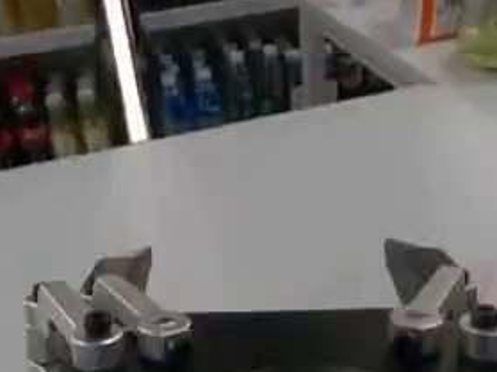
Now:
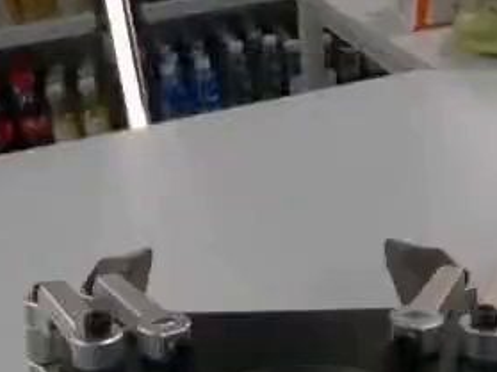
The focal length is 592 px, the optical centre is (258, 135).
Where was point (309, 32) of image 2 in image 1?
[310, 43]
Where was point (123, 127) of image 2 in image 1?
[123, 140]
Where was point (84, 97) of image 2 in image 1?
[83, 107]
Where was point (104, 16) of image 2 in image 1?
[104, 26]
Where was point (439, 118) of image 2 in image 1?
[444, 135]
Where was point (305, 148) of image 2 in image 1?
[308, 166]
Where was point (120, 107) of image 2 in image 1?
[120, 118]
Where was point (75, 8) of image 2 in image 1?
[75, 17]
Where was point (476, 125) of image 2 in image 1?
[483, 142]
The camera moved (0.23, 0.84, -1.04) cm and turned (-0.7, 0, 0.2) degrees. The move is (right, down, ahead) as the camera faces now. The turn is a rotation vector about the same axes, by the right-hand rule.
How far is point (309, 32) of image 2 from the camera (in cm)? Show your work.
In image 1: (310, 43)
Lens distortion: small
Without the rotation = (310, 43) rotated by (0.7, 0, -0.2) degrees = (310, 35)
Disparity in y = 35 - 32 = 3 px, too small to triangulate
Depth ≈ 118.1 cm
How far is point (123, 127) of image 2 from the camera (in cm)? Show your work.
In image 1: (123, 140)
Lens distortion: small
Without the rotation = (123, 140) rotated by (0.7, 0, -0.2) degrees = (123, 133)
Disparity in y = 133 - 127 = 6 px, too small to triangulate
Depth ≈ 129.0 cm
